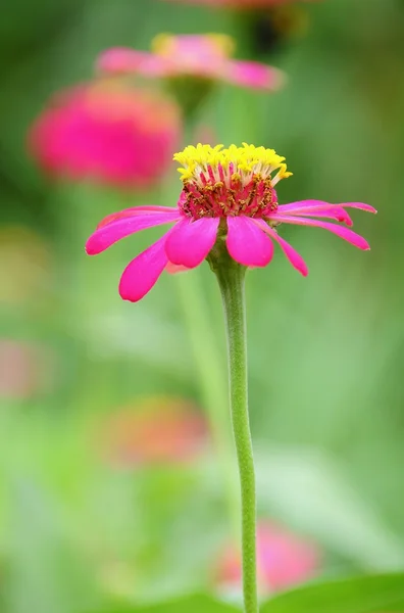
Need depth of the pink zinnia flower at pixel <218, 216> from the camera. Tell me briefly.
Maybe 25.7cm.
From this vantage point, how far off is the flower center at pixel <230, 181>? Answer in a sentence.
I'd estimate 26.2cm.
How long is the pink zinnia flower at pixel <218, 216>? Tell me briefly.
Maybe 4.8cm.
Could you tell me how long the pink blossom out of focus at pixel <191, 62> is in the real world? Tell me briefly.
Somewhere around 4.7cm.
